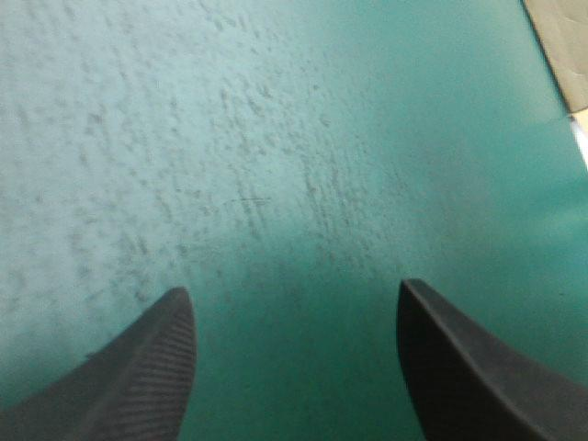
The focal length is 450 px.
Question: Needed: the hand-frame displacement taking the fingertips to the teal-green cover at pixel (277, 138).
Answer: 0.8 centimetres to the left, 0.9 centimetres up, 16.6 centimetres forward.

